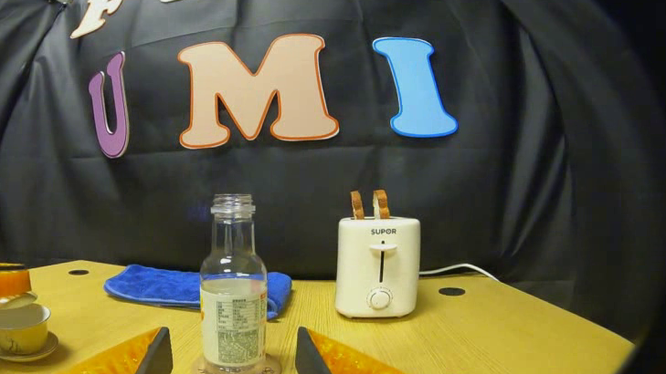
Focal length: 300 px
What's the z-distance of the surface at (450, 285) from the camera?
a: 0.568m
b: 0.339m
Answer: a
How far away does the surface at (19, 62) sit from the point where this was shot?
a: 5.024m
b: 2.415m
c: 0.558m
d: 1.161m
Answer: c
how far the surface at (277, 93) from the surface at (354, 134)
a: 0.205m
b: 0.108m
c: 0.057m
d: 0.389m
Answer: a
How far off is the surface at (56, 47) from the surface at (422, 280)?
a: 0.628m
b: 0.984m
c: 1.541m
d: 2.416m
Answer: c
What's the depth of the surface at (277, 93) in this frame?
a: 0.639m
b: 1.351m
Answer: a
Depth to the surface at (461, 244), please.
a: 1.076m
b: 0.637m
c: 1.816m
Answer: b
camera to the surface at (354, 134) distance pls
a: 0.172m
b: 0.332m
c: 0.640m
Answer: c
How far is the surface at (450, 285) from the surface at (461, 244)?
a: 0.204m
b: 0.118m
Answer: b
